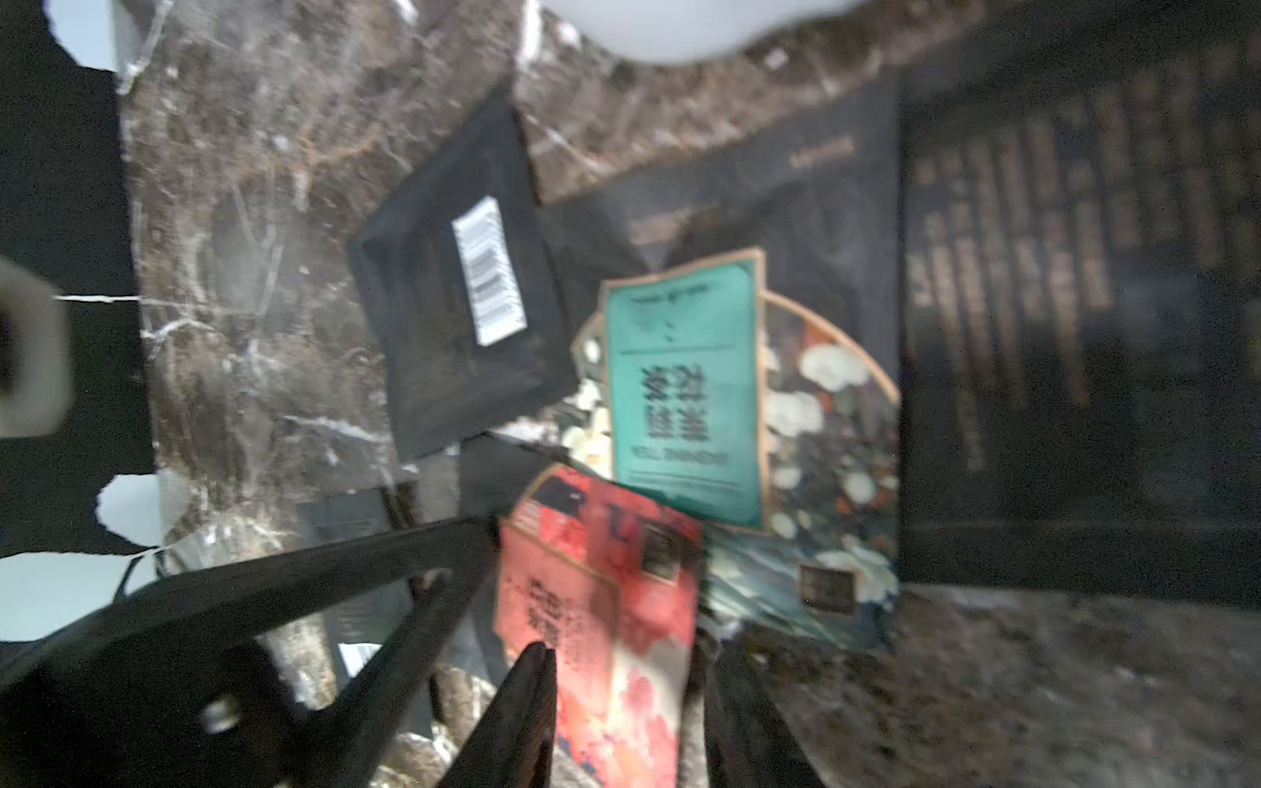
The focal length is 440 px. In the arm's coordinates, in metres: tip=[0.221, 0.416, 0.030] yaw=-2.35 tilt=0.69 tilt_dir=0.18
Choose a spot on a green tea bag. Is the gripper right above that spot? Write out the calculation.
Green tea bag: pixel (683, 396)
Where the gripper would land: (647, 633)
Offset right in the picture ≈ 0.008 m
Offset up in the picture ≈ 0.052 m
Picture right, in the arm's axes = (cos(yaw), sin(yaw)) = (cos(-2.35), sin(-2.35)) = (-0.703, -0.711)
Picture up, in the arm's axes = (-sin(yaw), cos(yaw)) = (0.711, -0.703)
Move = offset right × picture right + offset up × picture up = 0.008 × (-0.703, -0.711) + 0.052 × (0.711, -0.703) = (0.031, -0.042) m
Target = tip + move = (0.221, 0.416) + (0.031, -0.042) = (0.252, 0.374) m
Distance to move = √(0.031² + (-0.042)²) = 0.052 m
Lined up (within 0.02 m)? 0.052 ≥ 0.02, so no
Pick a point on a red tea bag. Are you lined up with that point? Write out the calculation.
Red tea bag: pixel (599, 580)
Where the gripper would land: (647, 633)
Offset right in the picture ≈ -0.014 m
Offset up in the picture ≈ 0.009 m
Picture right, in the arm's axes = (cos(yaw), sin(yaw)) = (cos(-2.35), sin(-2.35)) = (-0.703, -0.711)
Picture up, in the arm's axes = (-sin(yaw), cos(yaw)) = (0.711, -0.703)
Move = offset right × picture right + offset up × picture up = -0.014 × (-0.703, -0.711) + 0.009 × (0.711, -0.703) = (0.016, 0.004) m
Target = tip + move = (0.221, 0.416) + (0.016, 0.004) = (0.237, 0.420) m
Distance to move = √(0.016² + 0.004²) = 0.016 m
Lined up (within 0.02 m)? 0.016 < 0.02, so yes
